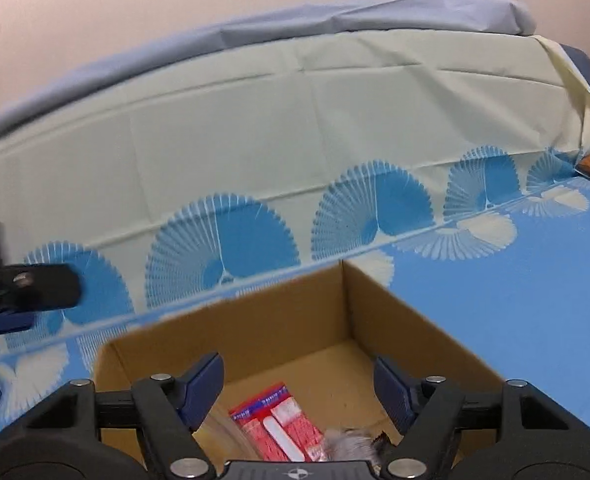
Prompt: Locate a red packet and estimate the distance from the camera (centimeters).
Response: (x=276, y=419), 31 cm

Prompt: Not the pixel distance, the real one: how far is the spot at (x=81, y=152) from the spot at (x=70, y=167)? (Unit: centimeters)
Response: 3

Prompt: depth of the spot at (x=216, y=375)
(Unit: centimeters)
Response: 12

